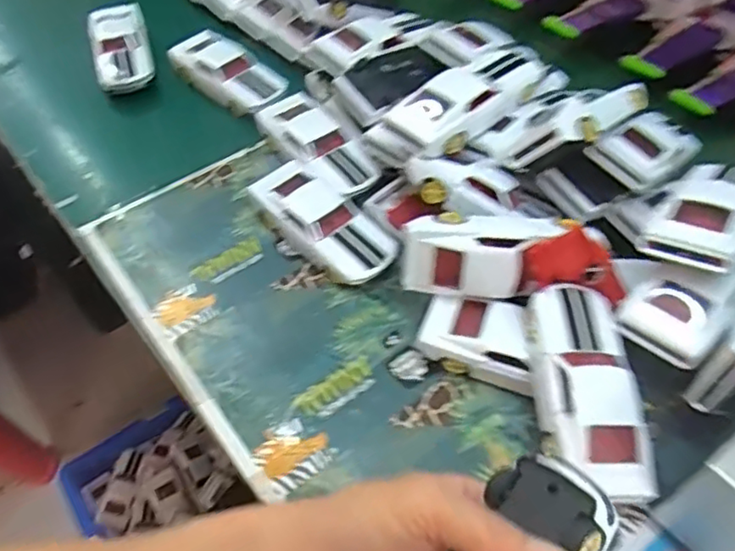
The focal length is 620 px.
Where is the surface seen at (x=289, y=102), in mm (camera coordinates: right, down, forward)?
(-72, -160, 571)

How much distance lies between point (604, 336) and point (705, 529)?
0.123m

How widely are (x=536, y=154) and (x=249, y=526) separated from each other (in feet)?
1.019

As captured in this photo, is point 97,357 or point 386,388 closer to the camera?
point 386,388

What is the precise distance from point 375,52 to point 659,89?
11.22 inches

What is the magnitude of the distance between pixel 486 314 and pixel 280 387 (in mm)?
149

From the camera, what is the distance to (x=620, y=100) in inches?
18.67

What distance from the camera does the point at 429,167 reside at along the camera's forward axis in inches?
18.23

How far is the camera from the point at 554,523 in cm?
26.8

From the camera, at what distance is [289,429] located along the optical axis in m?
0.405

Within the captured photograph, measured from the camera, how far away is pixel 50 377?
1366 millimetres

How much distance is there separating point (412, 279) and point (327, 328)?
0.072 metres

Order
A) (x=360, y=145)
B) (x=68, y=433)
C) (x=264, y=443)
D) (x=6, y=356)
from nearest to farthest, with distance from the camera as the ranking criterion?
(x=264, y=443)
(x=360, y=145)
(x=68, y=433)
(x=6, y=356)

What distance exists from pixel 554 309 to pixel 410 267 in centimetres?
9.7

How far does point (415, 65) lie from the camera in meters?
0.555

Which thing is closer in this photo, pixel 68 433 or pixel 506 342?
pixel 506 342

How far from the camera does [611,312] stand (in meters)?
0.406

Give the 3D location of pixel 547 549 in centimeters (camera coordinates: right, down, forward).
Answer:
(7.1, 10.9, 25.1)

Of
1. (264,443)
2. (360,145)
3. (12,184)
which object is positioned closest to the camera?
(264,443)

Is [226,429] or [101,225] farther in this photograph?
[101,225]

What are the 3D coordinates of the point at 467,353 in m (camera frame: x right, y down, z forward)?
(0.066, 0.051, 0.415)

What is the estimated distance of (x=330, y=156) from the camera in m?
0.534

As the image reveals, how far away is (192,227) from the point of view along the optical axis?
51.7 centimetres
